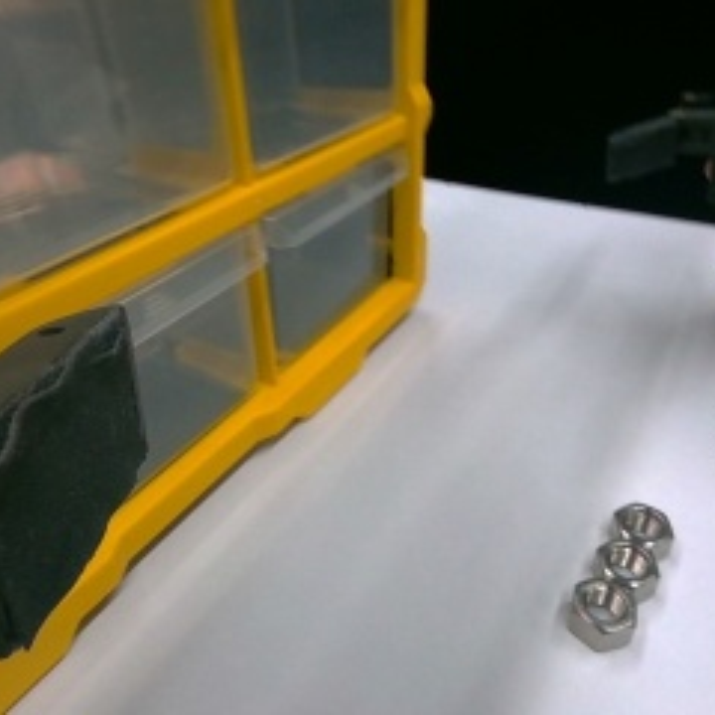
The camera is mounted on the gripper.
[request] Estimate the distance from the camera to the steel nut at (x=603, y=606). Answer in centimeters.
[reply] 23.1
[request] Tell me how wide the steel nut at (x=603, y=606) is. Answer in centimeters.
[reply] 2.3
